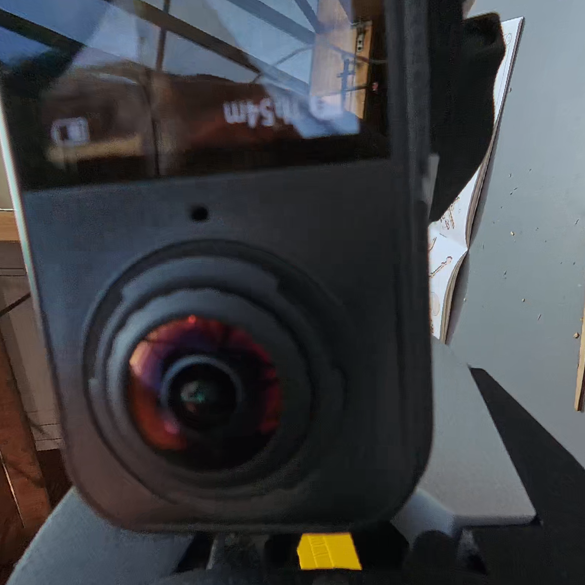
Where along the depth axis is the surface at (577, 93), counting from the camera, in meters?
0.207 meters.
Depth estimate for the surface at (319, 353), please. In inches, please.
1.8 inches.
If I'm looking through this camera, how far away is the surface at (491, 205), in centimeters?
28.0 centimeters.
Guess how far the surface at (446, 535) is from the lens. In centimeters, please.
5.6 centimeters.
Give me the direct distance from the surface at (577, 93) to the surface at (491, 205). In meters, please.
0.086 meters.
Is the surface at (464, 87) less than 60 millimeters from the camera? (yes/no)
No.
